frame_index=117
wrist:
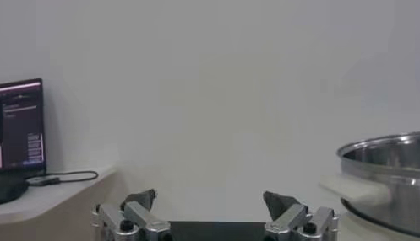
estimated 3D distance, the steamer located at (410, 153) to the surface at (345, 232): 221mm
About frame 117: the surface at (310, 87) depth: 682mm
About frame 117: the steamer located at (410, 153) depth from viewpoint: 473mm
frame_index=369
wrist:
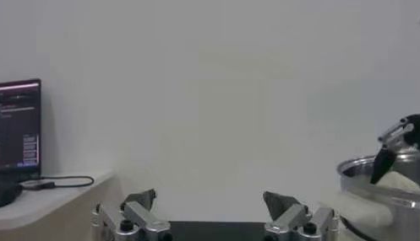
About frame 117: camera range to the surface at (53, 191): 488mm
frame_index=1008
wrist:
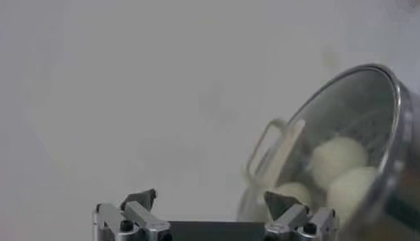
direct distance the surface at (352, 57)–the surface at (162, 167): 550mm
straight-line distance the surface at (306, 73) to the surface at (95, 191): 573mm
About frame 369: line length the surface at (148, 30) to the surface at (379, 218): 626mm
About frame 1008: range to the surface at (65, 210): 596mm
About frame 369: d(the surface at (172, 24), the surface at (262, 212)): 525mm
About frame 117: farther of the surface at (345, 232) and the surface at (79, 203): the surface at (79, 203)
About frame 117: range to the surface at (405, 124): 668mm
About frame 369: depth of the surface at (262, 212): 697mm
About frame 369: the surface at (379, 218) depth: 311mm
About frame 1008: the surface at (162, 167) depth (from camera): 631mm
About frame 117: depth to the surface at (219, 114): 700mm
